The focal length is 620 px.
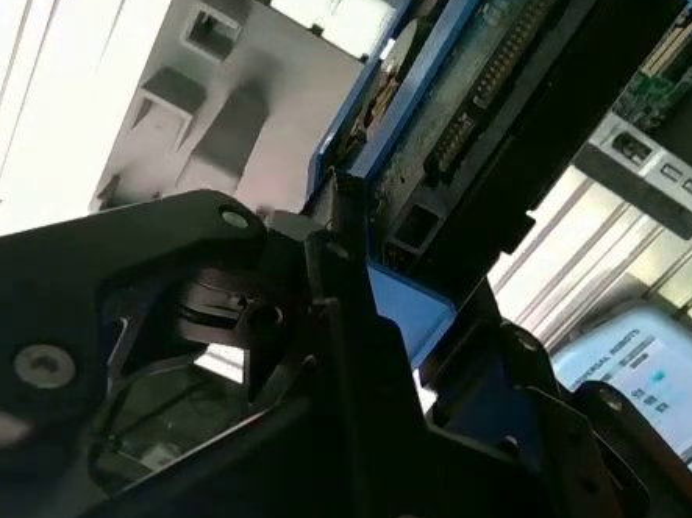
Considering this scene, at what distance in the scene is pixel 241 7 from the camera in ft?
1.360

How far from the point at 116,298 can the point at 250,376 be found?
0.029 metres

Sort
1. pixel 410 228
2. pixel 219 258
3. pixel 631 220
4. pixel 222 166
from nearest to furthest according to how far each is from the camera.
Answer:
pixel 219 258, pixel 410 228, pixel 222 166, pixel 631 220

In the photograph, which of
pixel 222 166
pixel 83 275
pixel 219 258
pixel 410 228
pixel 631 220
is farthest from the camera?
pixel 631 220

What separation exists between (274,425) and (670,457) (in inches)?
2.90

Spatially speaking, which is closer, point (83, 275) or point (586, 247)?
point (83, 275)

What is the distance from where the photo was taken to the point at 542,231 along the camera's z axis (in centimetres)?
51.4

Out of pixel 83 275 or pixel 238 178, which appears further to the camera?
pixel 238 178

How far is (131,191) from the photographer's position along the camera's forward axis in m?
0.494

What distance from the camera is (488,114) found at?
12.0cm

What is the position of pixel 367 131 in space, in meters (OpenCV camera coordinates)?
(0.006, -0.036, 0.178)

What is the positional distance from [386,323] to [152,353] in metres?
0.038

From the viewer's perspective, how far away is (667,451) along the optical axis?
0.108 meters

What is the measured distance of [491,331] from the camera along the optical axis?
128 mm

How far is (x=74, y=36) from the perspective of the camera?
0.443 meters

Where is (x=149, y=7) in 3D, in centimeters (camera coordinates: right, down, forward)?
(-13.5, -17.3, 43.1)

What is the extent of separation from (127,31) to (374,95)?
12.58 inches

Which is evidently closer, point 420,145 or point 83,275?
point 83,275

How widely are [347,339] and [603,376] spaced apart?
1.702ft

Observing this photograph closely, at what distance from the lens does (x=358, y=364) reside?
8.4 cm

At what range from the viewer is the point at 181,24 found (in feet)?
1.409

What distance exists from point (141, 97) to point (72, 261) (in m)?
0.365

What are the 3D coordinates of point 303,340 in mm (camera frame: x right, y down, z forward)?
(-6, 13, 96)
